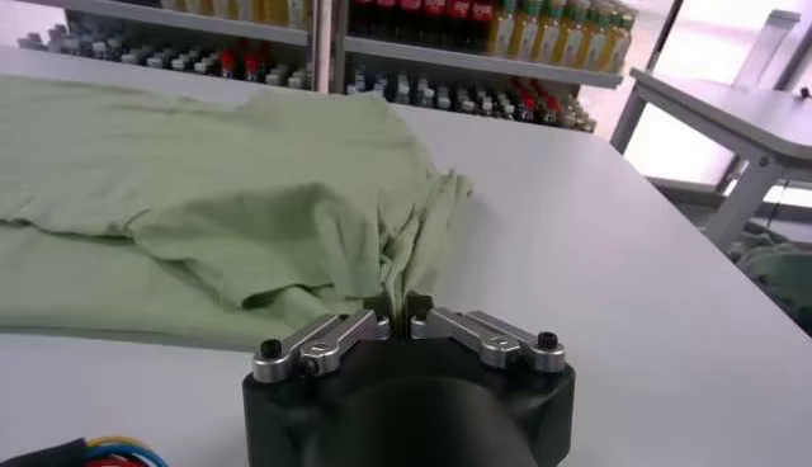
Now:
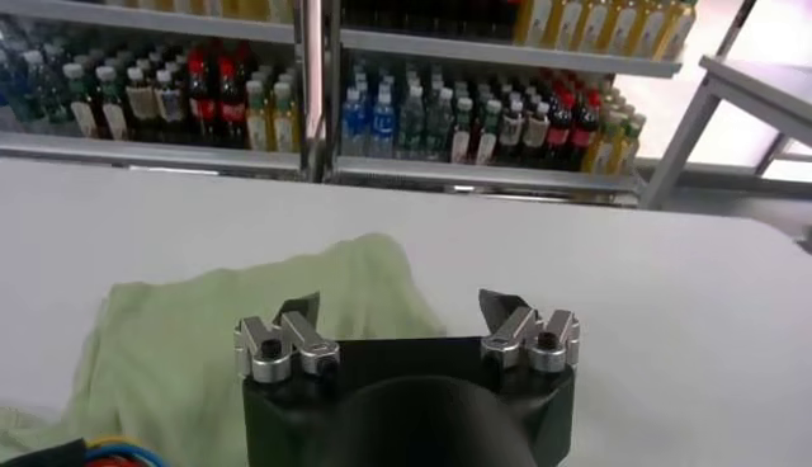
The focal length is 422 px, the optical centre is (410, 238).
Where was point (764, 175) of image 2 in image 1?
[724, 193]
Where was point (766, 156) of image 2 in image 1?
[725, 176]
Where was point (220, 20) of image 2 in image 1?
[248, 24]
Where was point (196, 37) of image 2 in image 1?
[227, 37]
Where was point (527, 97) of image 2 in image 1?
[498, 101]
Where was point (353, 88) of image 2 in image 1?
[353, 85]
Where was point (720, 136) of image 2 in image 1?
[681, 155]
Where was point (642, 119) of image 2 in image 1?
[593, 123]
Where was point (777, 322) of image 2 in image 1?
[570, 168]
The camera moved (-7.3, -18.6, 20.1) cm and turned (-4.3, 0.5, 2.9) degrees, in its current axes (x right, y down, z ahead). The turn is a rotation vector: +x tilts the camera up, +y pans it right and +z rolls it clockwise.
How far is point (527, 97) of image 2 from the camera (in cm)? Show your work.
Match in image 1: (498, 101)
Lens distortion: small
Without the rotation = (498, 101) rotated by (4.3, -0.5, -2.9) degrees = (489, 61)
Disparity in x = 489 − 527 = -38 px
Pixels from centre = 489 − 410 = 79 px
Depth = (focal length × move right − pixels from centre × move ahead) / disparity = (422 × (-7.3) − 79 × 20.1) / (-38) = (-3080.6 − 1587.9) / (-38) = -4668.5 / (-38) = 122.9 cm
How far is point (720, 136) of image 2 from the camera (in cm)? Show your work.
Match in image 1: (681, 155)
Lens distortion: small
Without the rotation = (681, 155) rotated by (4.3, -0.5, -2.9) degrees = (676, 108)
Disparity in x = 676 − 720 = -44 px
Pixels from centre = 676 − 410 = 266 px
Depth = (focal length × move right − pixels from centre × move ahead) / disparity = (422 × (-7.3) − 266 × 20.1) / (-44) = (-3080.6 − 5346.6) / (-44) = -8427.2 / (-44) = 191.5 cm
